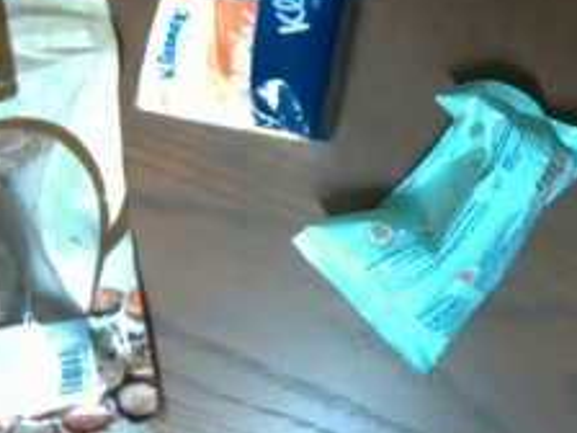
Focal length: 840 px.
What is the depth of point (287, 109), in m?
0.334
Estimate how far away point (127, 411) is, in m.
0.383
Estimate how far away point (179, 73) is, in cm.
33.7
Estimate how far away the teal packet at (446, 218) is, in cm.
35.6
